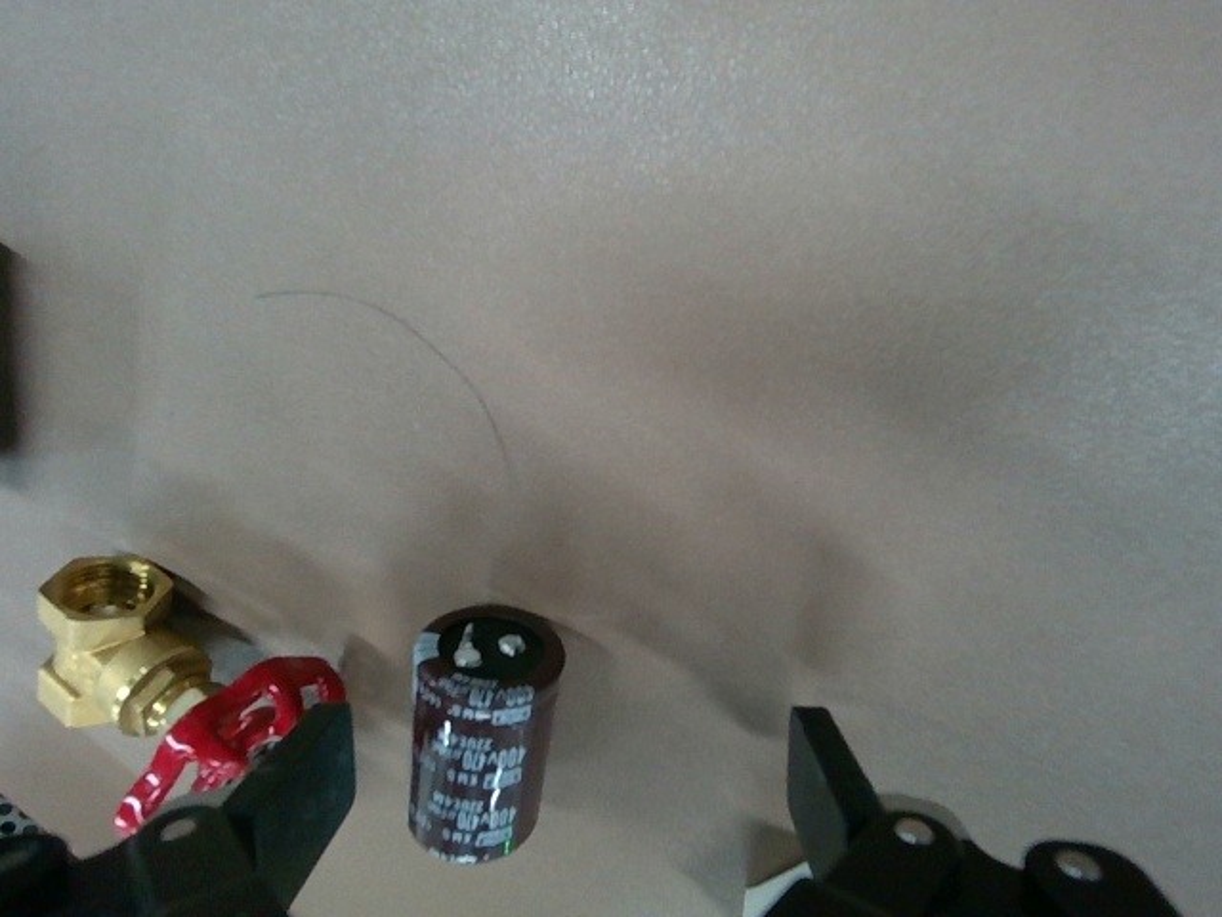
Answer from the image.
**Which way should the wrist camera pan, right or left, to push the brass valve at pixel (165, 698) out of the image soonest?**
right

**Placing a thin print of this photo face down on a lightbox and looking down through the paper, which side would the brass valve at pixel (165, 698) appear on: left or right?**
right

